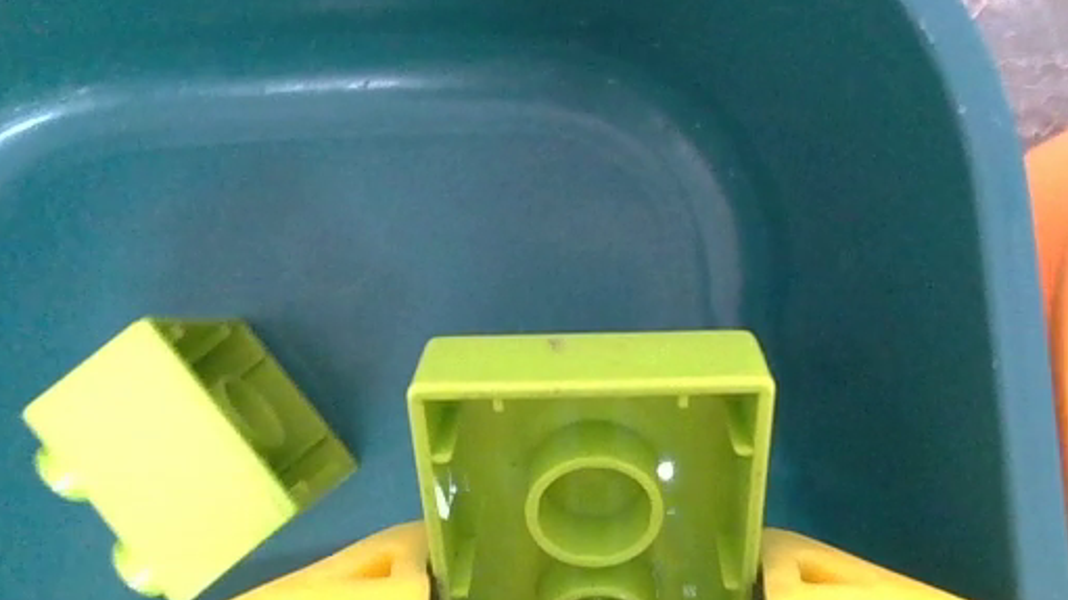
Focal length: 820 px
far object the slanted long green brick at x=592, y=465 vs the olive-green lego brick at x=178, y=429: The olive-green lego brick.
